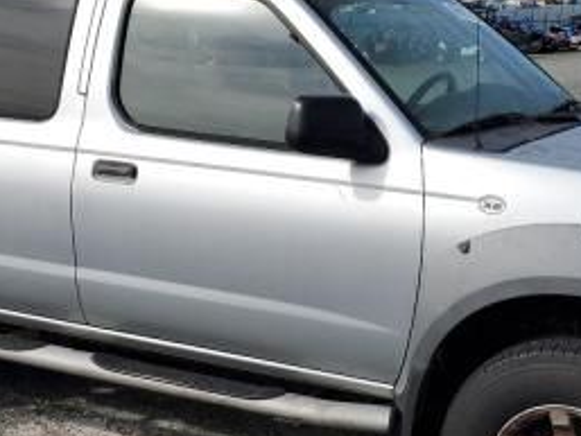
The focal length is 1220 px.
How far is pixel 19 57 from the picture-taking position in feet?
15.0

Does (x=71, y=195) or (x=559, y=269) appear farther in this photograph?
(x=71, y=195)

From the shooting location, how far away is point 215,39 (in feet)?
13.7

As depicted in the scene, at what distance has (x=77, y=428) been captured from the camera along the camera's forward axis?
497 cm

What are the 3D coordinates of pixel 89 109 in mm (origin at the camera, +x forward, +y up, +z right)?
(4333, 377, -703)

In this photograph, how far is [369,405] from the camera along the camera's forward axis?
391 centimetres

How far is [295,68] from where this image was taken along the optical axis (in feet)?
13.1

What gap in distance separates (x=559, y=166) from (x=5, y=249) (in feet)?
6.85

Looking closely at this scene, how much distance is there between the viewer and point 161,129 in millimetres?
4207

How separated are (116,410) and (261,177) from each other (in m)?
1.69

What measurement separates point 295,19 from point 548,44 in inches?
1445

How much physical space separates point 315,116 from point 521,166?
620 millimetres

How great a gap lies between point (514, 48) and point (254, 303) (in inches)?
69.7

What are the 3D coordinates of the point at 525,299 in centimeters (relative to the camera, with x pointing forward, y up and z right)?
(357, -24, 69)

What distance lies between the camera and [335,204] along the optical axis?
12.4 ft

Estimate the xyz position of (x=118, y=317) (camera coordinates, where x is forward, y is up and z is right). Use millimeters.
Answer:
(4342, -354, -609)

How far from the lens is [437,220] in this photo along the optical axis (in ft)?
11.9

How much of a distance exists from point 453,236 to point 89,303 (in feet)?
4.76

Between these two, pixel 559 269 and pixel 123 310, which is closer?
pixel 559 269

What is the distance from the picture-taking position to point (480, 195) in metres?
3.59
